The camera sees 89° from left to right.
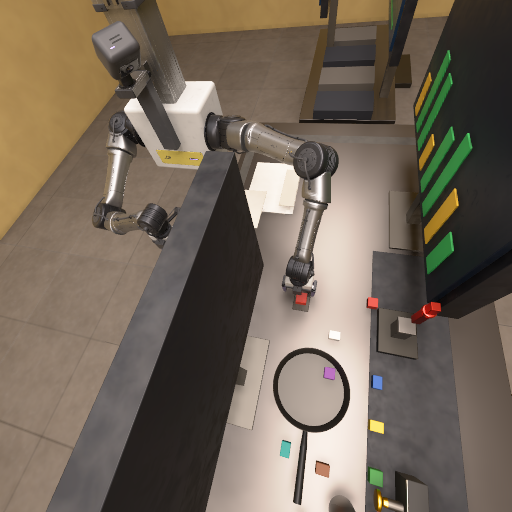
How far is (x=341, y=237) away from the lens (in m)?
1.11

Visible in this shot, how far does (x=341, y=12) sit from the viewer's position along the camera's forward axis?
3395mm

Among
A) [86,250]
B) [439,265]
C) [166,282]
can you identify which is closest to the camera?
[166,282]

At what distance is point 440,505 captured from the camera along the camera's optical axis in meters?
0.68

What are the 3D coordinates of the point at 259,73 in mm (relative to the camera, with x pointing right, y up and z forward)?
(43, 2249, 3193)

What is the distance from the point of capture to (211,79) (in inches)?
129.37

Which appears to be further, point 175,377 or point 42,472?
point 42,472

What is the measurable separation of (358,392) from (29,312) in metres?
2.41

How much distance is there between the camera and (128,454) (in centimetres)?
29.2

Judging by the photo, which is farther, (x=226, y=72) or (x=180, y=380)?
(x=226, y=72)

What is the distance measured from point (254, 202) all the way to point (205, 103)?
0.48 metres

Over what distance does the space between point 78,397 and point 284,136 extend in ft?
6.47

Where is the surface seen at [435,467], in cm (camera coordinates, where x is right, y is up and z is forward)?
(49.7, -58.6, 71.8)

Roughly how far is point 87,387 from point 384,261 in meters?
1.93

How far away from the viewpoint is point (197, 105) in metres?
0.86

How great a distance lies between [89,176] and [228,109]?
65.57 inches

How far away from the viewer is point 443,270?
65.3cm

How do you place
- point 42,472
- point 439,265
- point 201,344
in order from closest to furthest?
point 201,344, point 439,265, point 42,472

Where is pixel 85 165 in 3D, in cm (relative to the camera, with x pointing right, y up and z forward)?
(-185.0, 98.2, 281.0)

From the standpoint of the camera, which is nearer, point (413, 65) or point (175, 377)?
point (175, 377)

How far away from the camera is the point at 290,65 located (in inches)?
125.16

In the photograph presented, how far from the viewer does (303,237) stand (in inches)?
30.52

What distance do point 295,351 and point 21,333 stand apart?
2186 mm
